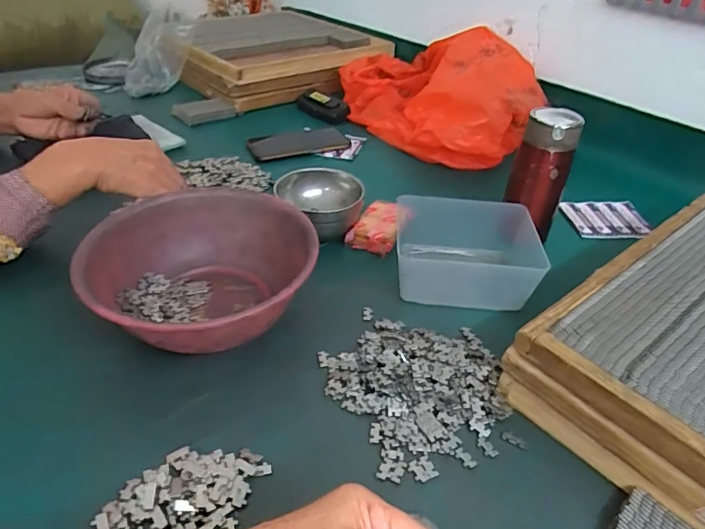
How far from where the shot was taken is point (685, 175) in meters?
0.77

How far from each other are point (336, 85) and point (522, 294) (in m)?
0.68

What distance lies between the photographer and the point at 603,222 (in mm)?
689

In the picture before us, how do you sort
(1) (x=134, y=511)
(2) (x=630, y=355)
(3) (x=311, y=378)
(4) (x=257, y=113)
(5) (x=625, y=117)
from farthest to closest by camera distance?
(4) (x=257, y=113) → (5) (x=625, y=117) → (3) (x=311, y=378) → (2) (x=630, y=355) → (1) (x=134, y=511)

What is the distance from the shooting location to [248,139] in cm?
89.9

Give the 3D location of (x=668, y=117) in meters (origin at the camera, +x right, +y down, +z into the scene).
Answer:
(0.487, -0.226, 0.767)

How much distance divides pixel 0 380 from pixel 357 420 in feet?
1.04

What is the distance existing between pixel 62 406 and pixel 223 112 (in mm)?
651

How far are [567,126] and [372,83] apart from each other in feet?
1.54

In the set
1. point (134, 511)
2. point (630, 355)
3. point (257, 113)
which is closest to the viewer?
point (134, 511)

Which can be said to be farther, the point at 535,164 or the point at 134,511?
the point at 535,164

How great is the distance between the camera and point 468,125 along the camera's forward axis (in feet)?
2.38

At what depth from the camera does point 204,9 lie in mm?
1523

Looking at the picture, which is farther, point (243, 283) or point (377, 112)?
point (377, 112)

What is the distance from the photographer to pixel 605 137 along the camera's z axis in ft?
2.73

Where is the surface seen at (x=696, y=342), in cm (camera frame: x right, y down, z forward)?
(27.3, 6.2, 39.5)

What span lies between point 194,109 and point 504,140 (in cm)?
56.7

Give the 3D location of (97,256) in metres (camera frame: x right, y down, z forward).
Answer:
(-0.244, -0.007, 0.476)

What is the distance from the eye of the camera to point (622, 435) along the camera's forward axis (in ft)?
1.17

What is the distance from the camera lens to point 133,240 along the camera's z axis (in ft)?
1.71

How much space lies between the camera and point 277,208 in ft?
1.76

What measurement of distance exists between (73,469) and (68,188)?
316mm

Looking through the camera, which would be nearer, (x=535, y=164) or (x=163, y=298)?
(x=163, y=298)
